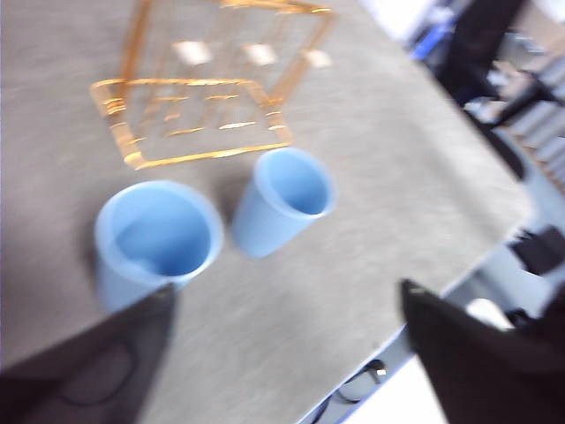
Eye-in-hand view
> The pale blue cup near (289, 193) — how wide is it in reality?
7.4 cm
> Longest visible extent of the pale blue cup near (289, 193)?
12.2 cm
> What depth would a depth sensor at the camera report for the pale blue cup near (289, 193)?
43.9 cm
